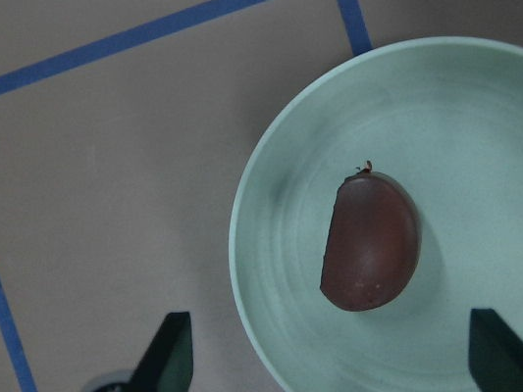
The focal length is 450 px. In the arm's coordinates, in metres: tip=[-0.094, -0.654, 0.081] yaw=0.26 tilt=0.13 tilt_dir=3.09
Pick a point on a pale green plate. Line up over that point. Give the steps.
Pale green plate: pixel (489, 129)
Where the gripper would land: (331, 282)
Offset right in the picture ≈ 0.076 m
Offset up in the picture ≈ 0.067 m
Picture right, in the arm's axes = (cos(yaw), sin(yaw)) = (cos(0.26), sin(0.26)) = (0.966, 0.257)
Picture up, in the arm's axes = (-sin(yaw), cos(yaw)) = (-0.257, 0.966)
Move = offset right × picture right + offset up × picture up = 0.076 × (0.966, 0.257) + 0.067 × (-0.257, 0.966) = (0.056, 0.084) m
Goal = tip + move = (-0.094, -0.654) + (0.056, 0.084) = (-0.038, -0.570) m
Length of the move = √(0.056² + 0.084²) = 0.101 m
Lined up to begin with (within 0.02 m)? 0.101 ≥ 0.02, so no
